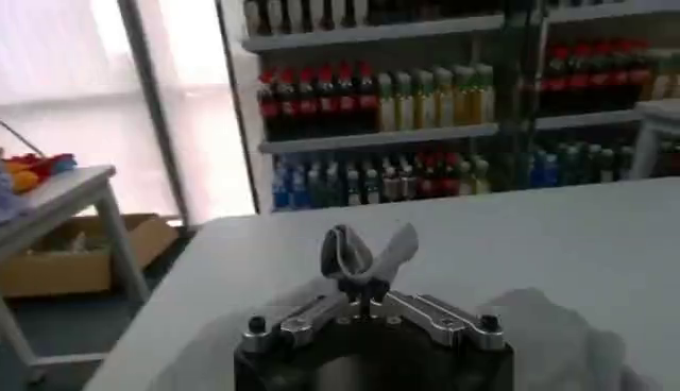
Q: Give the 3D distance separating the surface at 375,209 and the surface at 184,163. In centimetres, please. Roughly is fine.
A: Around 177 centimetres
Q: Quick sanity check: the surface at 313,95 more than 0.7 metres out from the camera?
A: Yes
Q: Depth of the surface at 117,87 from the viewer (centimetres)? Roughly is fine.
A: Around 187 centimetres
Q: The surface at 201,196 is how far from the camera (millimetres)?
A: Around 2103 millimetres
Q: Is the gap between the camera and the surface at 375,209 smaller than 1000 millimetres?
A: Yes
